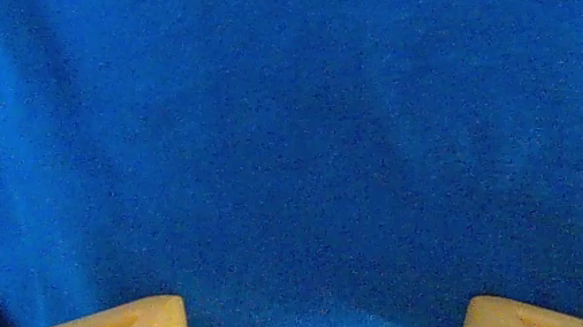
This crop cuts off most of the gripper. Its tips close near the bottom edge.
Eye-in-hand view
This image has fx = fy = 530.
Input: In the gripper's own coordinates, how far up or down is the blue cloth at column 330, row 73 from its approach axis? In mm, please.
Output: 43 up
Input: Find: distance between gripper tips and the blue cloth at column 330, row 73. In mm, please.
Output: 44
